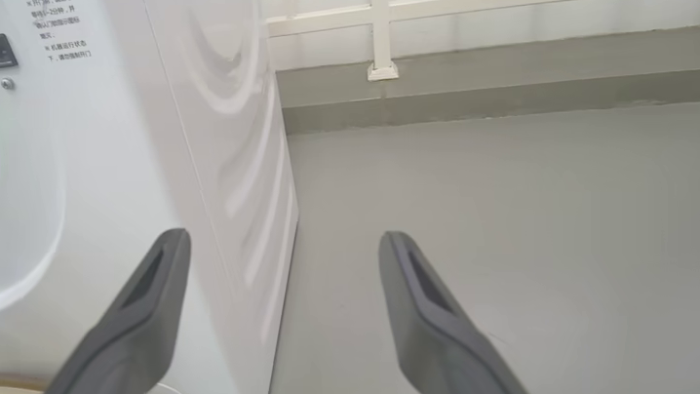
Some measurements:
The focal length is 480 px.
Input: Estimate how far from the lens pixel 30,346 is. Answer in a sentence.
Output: The camera sees pixel 30,346 at a depth of 0.405 meters.
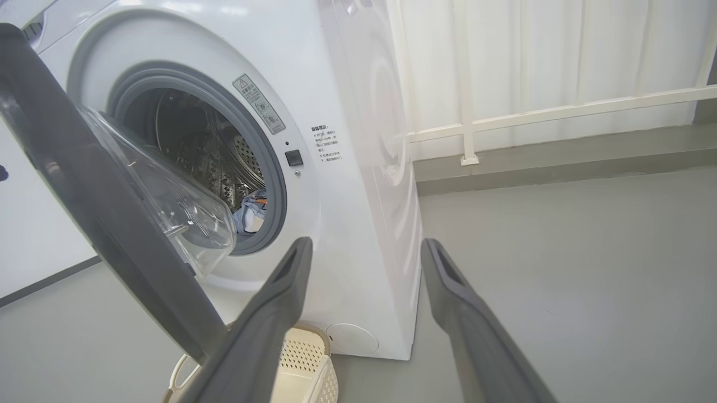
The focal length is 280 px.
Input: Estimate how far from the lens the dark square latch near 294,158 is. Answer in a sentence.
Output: The camera sees the dark square latch near 294,158 at a depth of 0.370 meters.
